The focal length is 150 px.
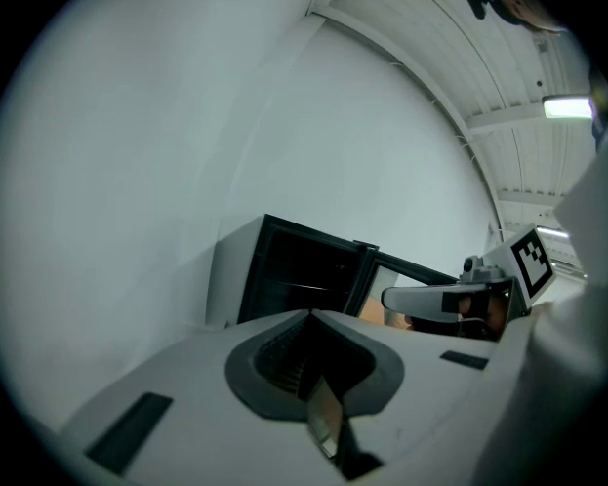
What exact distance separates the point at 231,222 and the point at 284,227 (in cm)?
41.2

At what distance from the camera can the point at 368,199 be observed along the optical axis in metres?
0.86

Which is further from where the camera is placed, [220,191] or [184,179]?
[220,191]

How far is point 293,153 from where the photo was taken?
0.69m

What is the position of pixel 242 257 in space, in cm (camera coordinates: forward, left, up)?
(72.8, 31.8, -7.4)

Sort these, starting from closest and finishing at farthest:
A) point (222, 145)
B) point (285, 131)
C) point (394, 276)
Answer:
point (394, 276) < point (222, 145) < point (285, 131)

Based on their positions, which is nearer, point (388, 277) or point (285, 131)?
point (388, 277)

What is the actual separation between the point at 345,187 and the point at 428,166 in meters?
0.95

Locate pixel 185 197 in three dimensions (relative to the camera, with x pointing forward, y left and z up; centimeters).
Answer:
(50.2, 49.2, 18.6)

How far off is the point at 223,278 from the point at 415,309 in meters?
0.82

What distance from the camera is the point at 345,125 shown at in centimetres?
72.5

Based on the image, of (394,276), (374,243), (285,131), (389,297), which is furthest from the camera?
(374,243)

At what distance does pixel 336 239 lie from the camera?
1.500 ft

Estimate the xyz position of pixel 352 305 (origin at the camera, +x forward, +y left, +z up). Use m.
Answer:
(0.481, -0.170, -0.222)

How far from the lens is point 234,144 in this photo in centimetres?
55.6

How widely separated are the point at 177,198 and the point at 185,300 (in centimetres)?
50.1

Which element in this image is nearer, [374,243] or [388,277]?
[388,277]

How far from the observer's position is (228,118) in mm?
515

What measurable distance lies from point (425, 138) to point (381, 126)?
58.1 cm

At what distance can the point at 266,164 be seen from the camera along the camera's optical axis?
666 millimetres

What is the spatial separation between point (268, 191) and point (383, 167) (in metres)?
0.76

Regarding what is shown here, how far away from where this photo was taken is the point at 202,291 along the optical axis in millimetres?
634

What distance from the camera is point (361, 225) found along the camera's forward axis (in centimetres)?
87.9
